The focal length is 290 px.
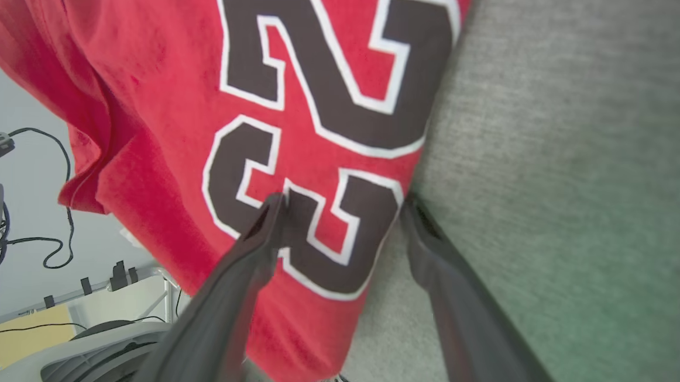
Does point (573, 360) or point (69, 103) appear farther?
point (69, 103)

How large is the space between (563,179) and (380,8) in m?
0.06

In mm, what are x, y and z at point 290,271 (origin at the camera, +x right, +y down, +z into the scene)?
(-18, 29, 104)

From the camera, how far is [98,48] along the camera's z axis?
129 mm

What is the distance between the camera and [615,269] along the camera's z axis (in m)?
0.07

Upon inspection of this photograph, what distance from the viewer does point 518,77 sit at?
0.226 ft

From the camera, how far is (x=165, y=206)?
0.15 m

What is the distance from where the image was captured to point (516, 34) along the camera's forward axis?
6.6cm

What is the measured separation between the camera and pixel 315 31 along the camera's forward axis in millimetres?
76

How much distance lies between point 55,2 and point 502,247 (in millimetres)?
224

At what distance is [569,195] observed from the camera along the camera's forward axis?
70 millimetres

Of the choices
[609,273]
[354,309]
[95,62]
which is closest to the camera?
[609,273]

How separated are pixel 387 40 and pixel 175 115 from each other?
0.335ft

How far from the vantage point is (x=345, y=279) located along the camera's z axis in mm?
95

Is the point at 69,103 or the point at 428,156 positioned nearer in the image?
the point at 428,156

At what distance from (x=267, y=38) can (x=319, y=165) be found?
0.139 feet

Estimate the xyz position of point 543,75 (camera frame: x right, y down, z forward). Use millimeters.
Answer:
(48, -27, 66)

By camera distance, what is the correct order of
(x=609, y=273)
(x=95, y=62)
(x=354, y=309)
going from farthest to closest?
1. (x=95, y=62)
2. (x=354, y=309)
3. (x=609, y=273)

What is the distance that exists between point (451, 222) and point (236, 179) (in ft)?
0.26

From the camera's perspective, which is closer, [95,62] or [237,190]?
[237,190]

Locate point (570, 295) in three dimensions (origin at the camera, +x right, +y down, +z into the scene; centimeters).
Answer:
(6.1, 2.8, 7.5)

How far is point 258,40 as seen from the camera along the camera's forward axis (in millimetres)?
89

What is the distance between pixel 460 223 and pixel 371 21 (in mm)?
62
